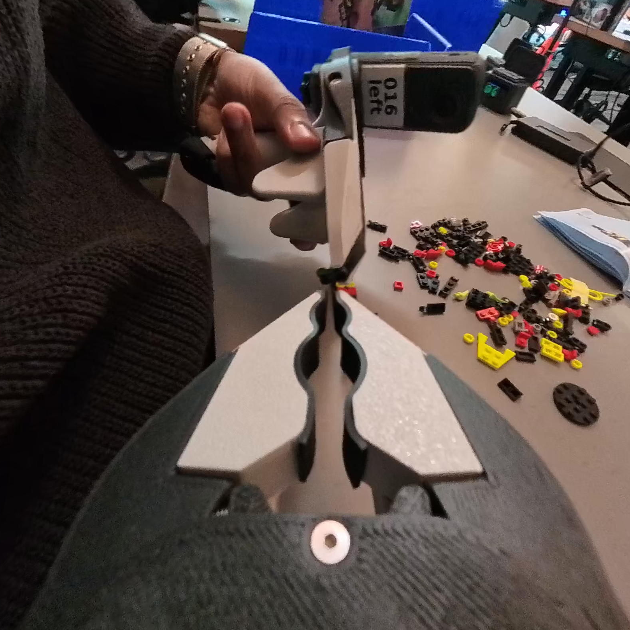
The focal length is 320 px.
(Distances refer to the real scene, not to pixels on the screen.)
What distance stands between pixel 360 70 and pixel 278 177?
0.12m

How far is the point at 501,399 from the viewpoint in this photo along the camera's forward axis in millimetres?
224

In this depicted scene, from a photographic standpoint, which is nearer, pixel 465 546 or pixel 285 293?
pixel 465 546

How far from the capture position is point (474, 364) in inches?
9.48

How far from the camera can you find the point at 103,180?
8.54 inches

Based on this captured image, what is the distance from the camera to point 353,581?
0.04m

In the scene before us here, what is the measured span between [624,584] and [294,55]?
62.1cm

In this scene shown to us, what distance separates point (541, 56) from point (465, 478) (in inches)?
31.91

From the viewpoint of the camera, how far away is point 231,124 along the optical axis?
190 mm

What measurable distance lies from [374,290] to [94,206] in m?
0.20

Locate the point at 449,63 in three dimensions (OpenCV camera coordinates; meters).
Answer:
(0.086, -0.159, 0.201)

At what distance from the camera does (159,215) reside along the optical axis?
0.23m

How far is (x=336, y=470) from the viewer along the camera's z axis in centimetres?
18.5

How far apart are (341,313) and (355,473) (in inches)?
2.33

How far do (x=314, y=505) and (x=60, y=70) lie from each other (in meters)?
0.35

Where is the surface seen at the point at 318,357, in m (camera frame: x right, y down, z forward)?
(0.002, 0.015, 0.109)

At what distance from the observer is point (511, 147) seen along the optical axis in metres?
0.52

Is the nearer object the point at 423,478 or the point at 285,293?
the point at 423,478

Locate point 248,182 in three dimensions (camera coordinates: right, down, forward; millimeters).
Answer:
(-43, -88, 219)

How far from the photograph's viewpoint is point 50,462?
0.12 metres

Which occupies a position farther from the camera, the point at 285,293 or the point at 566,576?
the point at 285,293
